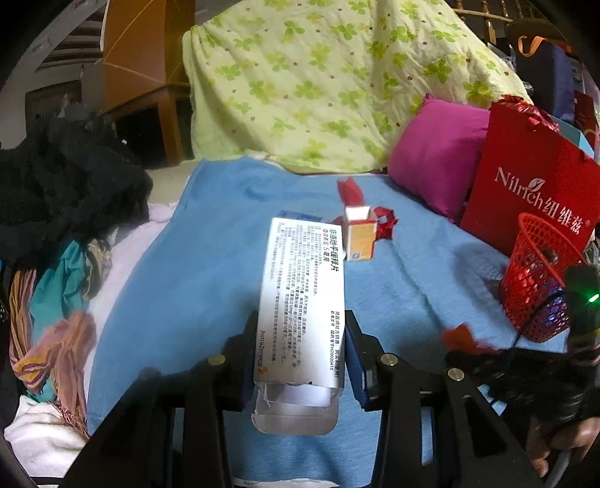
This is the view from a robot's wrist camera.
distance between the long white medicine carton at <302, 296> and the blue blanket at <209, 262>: 334 mm
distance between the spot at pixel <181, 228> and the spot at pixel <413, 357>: 543 mm
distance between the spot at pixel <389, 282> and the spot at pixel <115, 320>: 461 mm
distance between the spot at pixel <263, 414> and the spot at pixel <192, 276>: 330 mm
